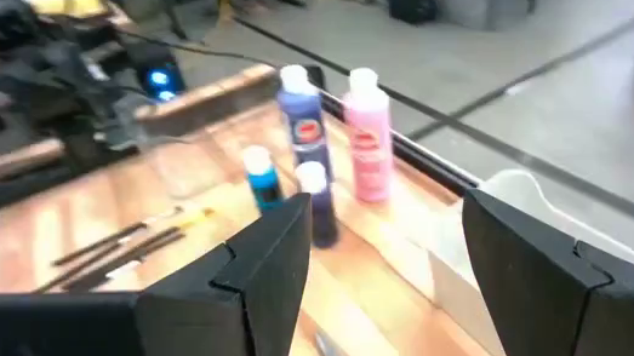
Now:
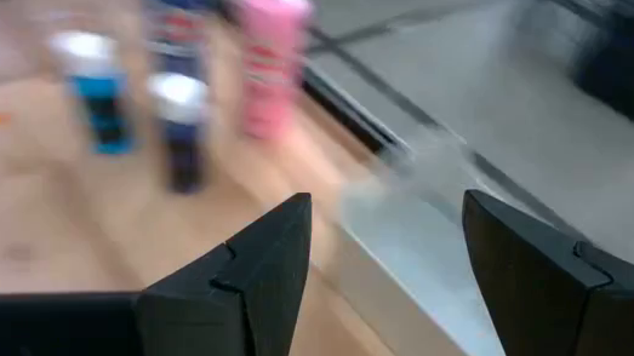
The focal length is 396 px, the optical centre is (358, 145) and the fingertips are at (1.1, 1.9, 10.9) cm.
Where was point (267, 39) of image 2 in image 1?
[365, 128]
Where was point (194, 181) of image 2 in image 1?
[331, 238]
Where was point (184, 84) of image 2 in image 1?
[310, 165]
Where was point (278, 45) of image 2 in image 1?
[374, 131]
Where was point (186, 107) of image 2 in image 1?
[316, 182]
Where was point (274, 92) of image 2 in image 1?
[378, 165]
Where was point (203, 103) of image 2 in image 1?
[327, 180]
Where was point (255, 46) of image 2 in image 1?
[357, 135]
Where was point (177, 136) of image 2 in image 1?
[314, 205]
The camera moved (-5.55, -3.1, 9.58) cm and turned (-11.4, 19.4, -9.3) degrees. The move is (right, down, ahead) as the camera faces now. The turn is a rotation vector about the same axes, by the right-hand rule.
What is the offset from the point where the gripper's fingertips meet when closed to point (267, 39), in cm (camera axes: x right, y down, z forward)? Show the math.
Same point in image 1: (365, 128)
Lens distortion: small
With the camera's turn undone = (365, 128) rotated by (11.4, -19.4, 9.3) degrees = (234, 34)
Shift in x = 234 - 267 = -33 px
Pixels from centre = 234 - 358 = -124 px
Depth = (focal length * move right - pixels from centre * move ahead) / shift = (396 * (-5.55) - (-124) * 9.58) / (-33) = (-2197.8 - (-1187.92)) / (-33) = -1009.88 / (-33) = 30.6 cm
Right of the camera = (x - centre x) * depth / focal length = (267 - 358) * 30.6 / 396 = -7.0 cm
Down from the camera = (y - centre y) * depth / focal length = (39 - 145) * 30.6 / 396 = -8.2 cm
From the fingertips = (right, down, depth) - fingertips = (-7.0, -8.2, 30.6) - (1.1, 1.9, 10.9) = (-8.1, -10.1, 19.7) cm
Between the fingers? no
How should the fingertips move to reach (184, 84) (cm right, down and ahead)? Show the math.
Same point in image 1: (310, 165)
Lens distortion: small, but the point shifts too little to triangulate reliably
Estimated depth ≈ 26.6 cm
Right of the camera = (x - centre x) * depth / focal length = (184 - 358) * 26.6 / 396 = -11.7 cm
Down from the camera = (y - centre y) * depth / focal length = (84 - 145) * 26.6 / 396 = -4.1 cm
From the fingertips = (right, down, depth) - fingertips = (-11.7, -4.1, 26.6) - (1.1, 1.9, 10.9) = (-12.8, -6.0, 15.7) cm
Between the fingers? no
